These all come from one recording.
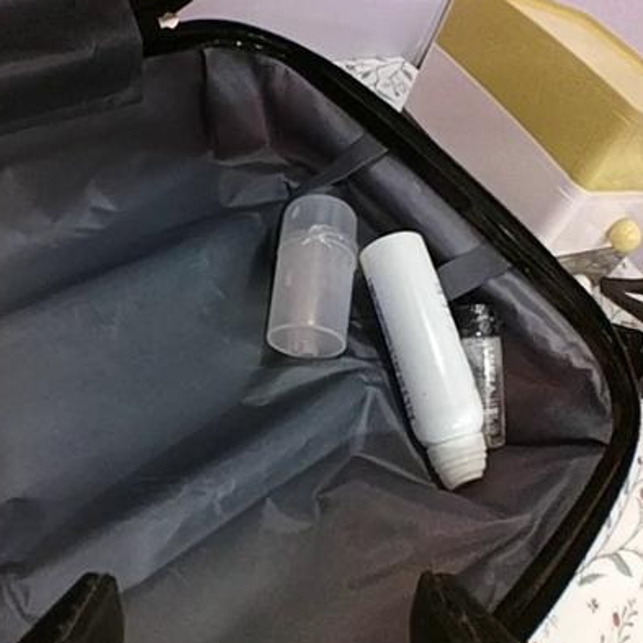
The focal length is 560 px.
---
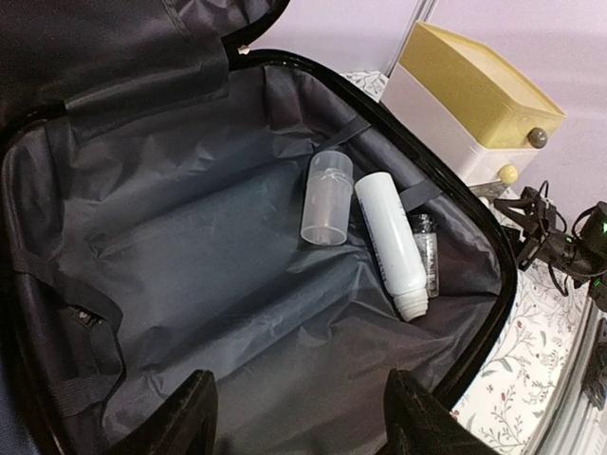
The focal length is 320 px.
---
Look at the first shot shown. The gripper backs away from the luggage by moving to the right.
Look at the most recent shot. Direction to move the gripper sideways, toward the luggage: left.
